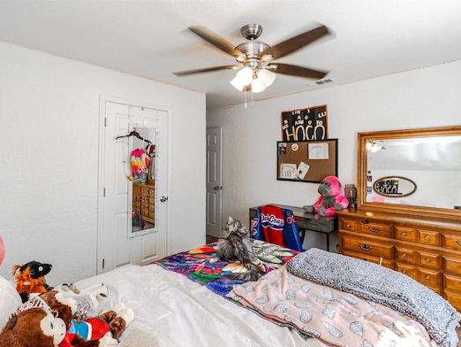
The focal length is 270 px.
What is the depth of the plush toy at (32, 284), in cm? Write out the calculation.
Edge pixels: (27, 262), (27, 300)
Real size: about 21.5 cm
Size in pixels = 300 - 262 = 38 px
Depth = focal length * real size / size in pixels = 270 * 21.5 / 38 = 152.8 cm
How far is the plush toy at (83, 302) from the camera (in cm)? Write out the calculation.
Edge pixels: (54, 288), (107, 288)
Real size: about 27.1 cm
Size in pixels = 107 - 54 = 53 px
Depth = focal length * real size / size in pixels = 270 * 27.1 / 53 = 138.1 cm
